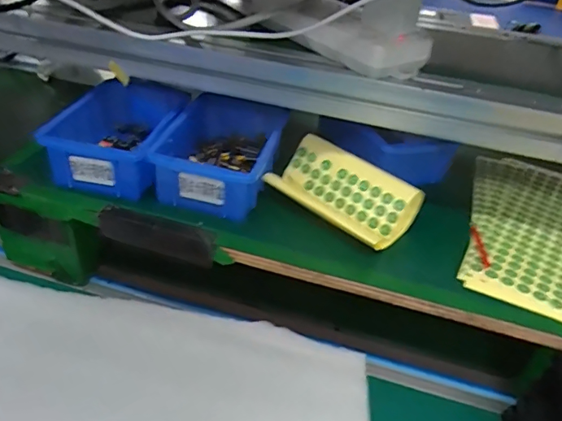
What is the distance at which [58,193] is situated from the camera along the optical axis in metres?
0.434

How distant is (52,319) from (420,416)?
0.341 metres

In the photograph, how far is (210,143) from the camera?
1.627 ft

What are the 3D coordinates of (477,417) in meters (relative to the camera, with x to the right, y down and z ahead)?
(0.167, 0.177, 0.427)

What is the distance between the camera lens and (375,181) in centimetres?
42.9

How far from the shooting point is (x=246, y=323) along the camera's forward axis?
1.510 feet

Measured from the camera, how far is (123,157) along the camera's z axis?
405mm

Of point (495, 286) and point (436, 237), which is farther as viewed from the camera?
point (436, 237)

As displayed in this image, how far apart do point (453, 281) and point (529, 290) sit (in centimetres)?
5.6

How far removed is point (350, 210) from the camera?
1.432 ft

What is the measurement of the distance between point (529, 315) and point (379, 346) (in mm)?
140

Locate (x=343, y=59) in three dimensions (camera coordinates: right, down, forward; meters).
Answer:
(0.054, -0.131, 0.426)

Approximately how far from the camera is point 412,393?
17.20 inches

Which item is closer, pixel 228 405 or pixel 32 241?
pixel 228 405

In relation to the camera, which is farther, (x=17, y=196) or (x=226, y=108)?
(x=226, y=108)

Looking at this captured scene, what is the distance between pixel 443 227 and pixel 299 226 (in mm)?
133

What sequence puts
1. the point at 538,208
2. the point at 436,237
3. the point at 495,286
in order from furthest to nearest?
1. the point at 538,208
2. the point at 436,237
3. the point at 495,286

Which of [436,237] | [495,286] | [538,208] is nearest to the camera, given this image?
[495,286]

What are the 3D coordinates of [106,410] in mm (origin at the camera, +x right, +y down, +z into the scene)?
(-141, 161, 380)

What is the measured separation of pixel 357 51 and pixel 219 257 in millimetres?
211

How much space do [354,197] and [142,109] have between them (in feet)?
0.830

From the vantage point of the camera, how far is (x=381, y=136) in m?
0.493

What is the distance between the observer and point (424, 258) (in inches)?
16.32
